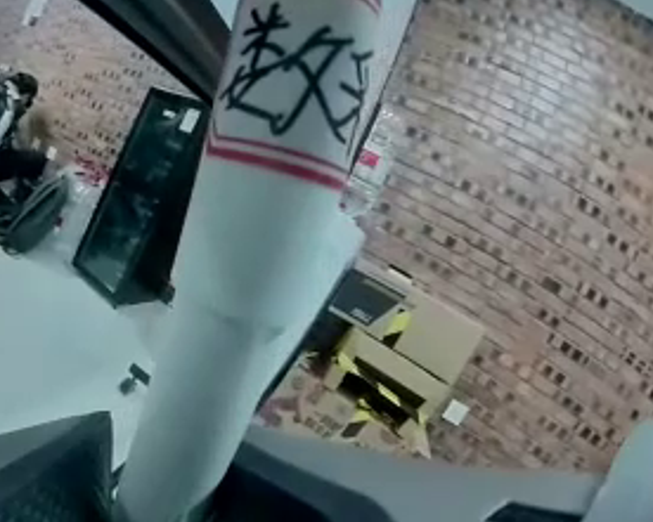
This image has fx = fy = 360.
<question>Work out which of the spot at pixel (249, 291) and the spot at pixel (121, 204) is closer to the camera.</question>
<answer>The spot at pixel (249, 291).</answer>
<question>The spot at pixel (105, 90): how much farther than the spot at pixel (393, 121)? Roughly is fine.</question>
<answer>0.5 metres.</answer>
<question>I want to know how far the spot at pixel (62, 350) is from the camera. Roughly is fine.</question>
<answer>1.0 metres.</answer>
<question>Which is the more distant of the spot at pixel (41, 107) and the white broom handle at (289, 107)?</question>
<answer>The spot at pixel (41, 107).</answer>
